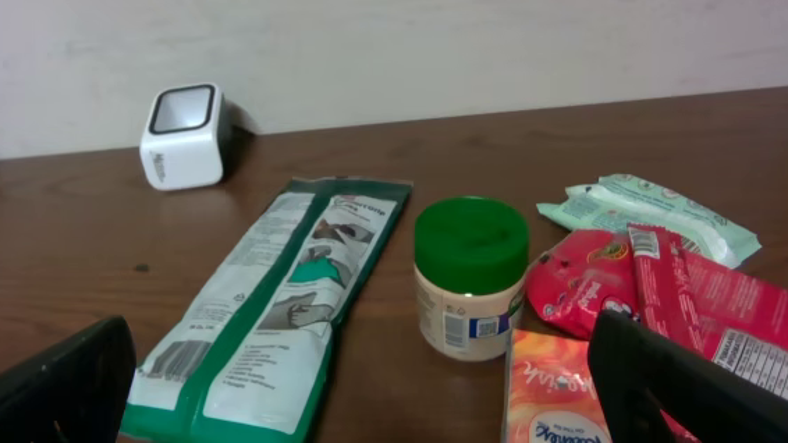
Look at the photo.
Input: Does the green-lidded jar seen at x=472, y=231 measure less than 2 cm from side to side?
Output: no
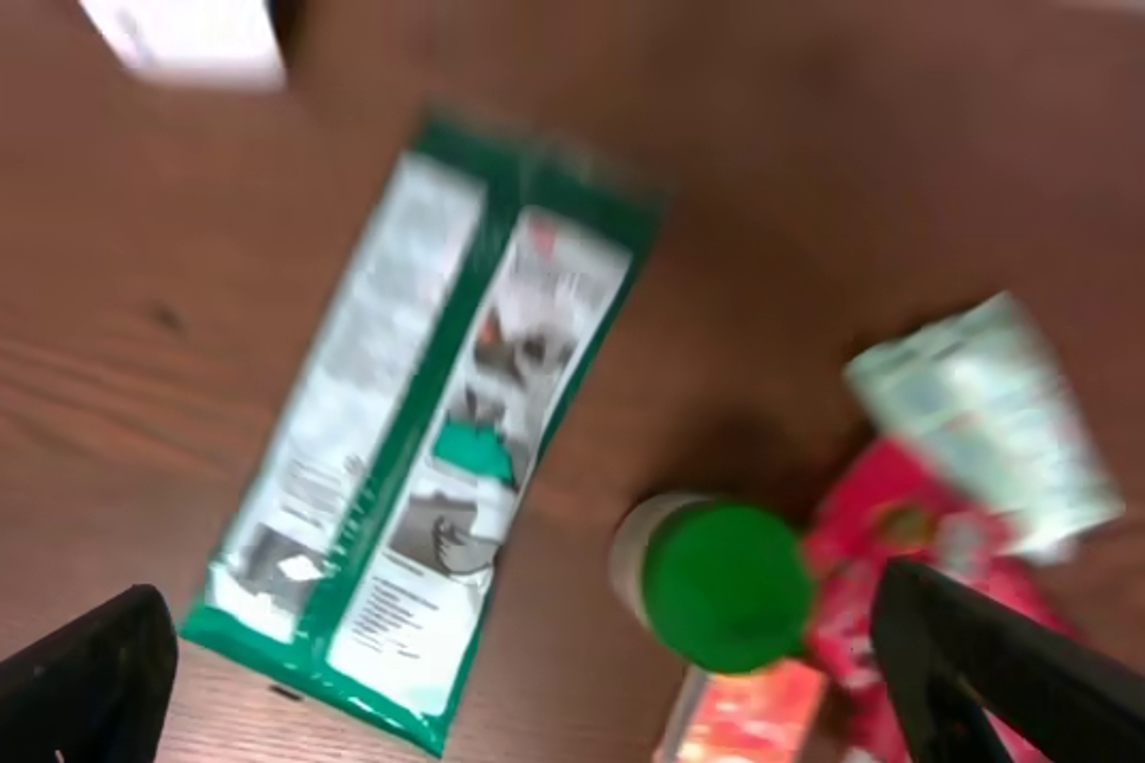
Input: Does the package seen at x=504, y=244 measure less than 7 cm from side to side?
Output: no
